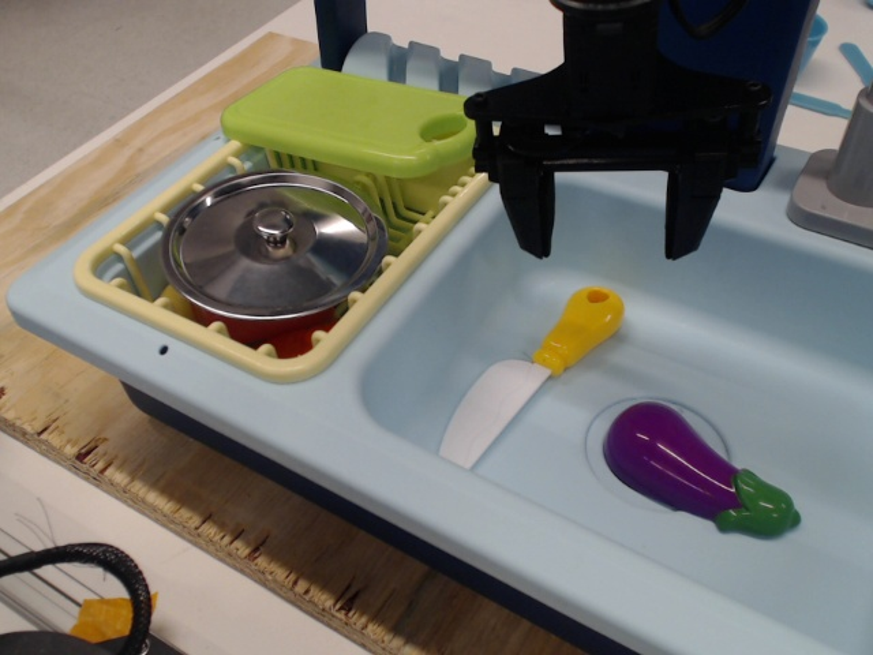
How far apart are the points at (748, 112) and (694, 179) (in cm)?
2.7
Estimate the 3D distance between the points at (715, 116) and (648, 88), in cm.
2.6
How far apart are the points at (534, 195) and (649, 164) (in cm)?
4.2
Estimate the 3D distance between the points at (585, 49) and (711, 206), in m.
0.077
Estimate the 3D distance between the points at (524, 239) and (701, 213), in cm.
6.6
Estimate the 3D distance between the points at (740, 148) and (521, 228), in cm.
8.2
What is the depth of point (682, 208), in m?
0.297
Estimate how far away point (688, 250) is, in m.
0.314
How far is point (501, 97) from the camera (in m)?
0.292
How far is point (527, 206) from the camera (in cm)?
30.8
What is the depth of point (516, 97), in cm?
29.1
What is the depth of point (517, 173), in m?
0.296
